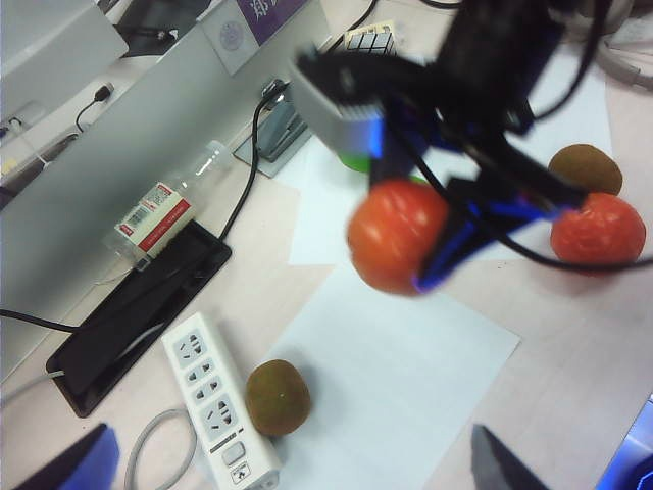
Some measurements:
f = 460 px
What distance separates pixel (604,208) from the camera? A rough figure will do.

roughly 16 inches

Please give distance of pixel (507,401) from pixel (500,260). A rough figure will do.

roughly 6 inches

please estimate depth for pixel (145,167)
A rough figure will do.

roughly 25 inches

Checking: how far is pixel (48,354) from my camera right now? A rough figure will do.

roughly 24 inches

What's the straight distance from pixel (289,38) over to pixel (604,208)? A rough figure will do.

roughly 19 inches

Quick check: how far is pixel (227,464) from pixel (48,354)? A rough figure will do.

roughly 13 inches

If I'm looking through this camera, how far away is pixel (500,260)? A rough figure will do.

roughly 19 inches

